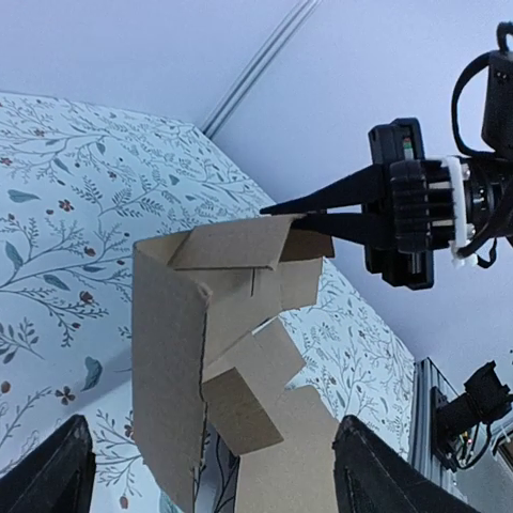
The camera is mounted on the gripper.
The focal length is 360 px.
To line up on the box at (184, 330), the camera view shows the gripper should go up.
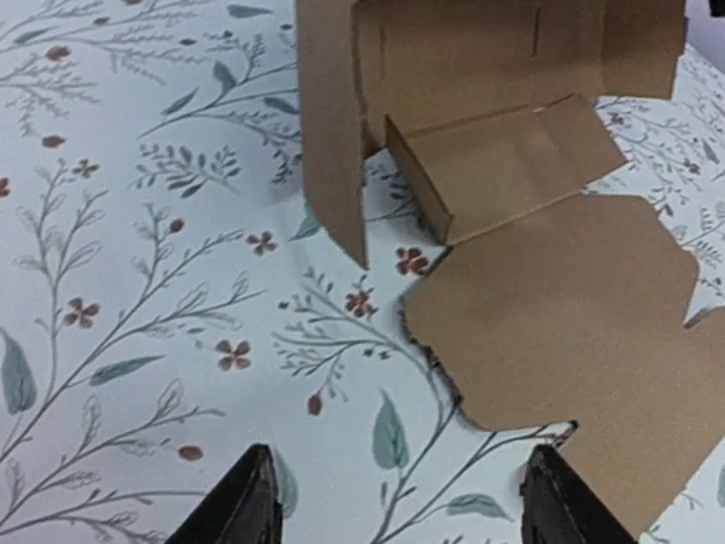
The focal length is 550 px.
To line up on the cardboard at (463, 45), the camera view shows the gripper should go up.
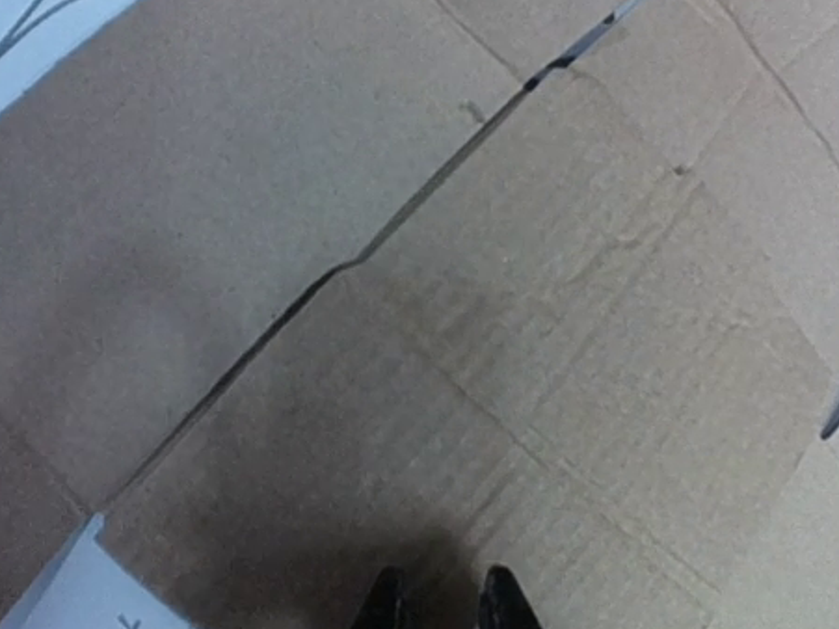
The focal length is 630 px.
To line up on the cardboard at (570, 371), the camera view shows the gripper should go up.
